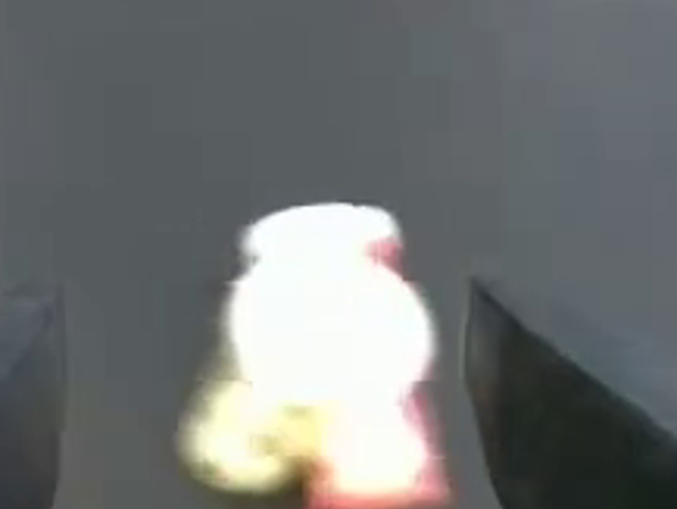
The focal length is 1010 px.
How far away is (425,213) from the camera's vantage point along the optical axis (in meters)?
0.27

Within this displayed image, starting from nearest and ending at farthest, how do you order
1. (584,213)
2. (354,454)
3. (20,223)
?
1. (354,454)
2. (20,223)
3. (584,213)

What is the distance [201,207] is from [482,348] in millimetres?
153

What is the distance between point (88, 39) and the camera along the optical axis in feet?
0.86

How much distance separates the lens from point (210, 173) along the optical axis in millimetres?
253

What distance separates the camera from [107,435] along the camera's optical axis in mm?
213

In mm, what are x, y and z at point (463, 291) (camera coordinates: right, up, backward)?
(30, -9, -261)

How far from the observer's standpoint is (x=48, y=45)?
0.840 ft

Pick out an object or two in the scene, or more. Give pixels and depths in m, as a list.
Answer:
- pink white-capped bottle (316, 360): 0.168 m

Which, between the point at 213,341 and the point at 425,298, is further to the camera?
the point at 425,298

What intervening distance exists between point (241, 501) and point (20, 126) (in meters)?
0.10

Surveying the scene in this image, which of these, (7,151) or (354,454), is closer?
(354,454)

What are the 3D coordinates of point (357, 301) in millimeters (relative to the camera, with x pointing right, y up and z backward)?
(3, -8, -176)

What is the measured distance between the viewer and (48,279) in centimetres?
22.5

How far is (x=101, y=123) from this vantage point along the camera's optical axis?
25.0 centimetres

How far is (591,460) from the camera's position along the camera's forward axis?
0.275 ft

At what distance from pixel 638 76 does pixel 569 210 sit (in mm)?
62

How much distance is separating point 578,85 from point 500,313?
224mm
